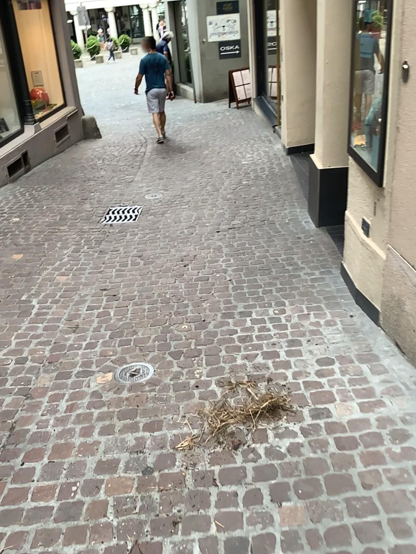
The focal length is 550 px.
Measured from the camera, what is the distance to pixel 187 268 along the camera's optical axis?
4.17m

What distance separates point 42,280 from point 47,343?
1.01m

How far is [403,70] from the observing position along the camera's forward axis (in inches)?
93.1

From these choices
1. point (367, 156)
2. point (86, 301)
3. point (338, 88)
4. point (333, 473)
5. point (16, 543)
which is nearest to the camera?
point (16, 543)

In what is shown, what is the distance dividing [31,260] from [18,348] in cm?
149

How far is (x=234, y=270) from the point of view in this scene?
4.05m

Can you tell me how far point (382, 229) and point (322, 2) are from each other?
218 cm

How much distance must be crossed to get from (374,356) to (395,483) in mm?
897

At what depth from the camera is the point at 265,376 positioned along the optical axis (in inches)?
107

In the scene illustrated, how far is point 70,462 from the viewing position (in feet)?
7.43

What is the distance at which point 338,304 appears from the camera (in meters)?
3.41

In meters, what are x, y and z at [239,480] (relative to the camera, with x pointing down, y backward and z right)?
(0.77, -2.07, 0.12)

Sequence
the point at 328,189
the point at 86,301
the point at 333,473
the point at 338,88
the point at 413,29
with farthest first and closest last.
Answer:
the point at 328,189, the point at 338,88, the point at 86,301, the point at 413,29, the point at 333,473

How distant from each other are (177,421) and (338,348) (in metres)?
0.97

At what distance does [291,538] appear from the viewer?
1.80 m

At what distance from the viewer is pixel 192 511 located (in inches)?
76.9

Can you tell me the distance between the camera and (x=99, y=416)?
255 cm

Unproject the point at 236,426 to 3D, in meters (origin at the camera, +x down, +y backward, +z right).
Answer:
(0.64, -2.37, 0.13)

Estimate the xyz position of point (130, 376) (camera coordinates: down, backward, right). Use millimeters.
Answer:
(516, -2837, -399)

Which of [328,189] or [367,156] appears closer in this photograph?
[367,156]

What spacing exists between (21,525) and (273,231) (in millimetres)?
3273

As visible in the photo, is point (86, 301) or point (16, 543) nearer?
point (16, 543)

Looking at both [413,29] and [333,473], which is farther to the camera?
[413,29]
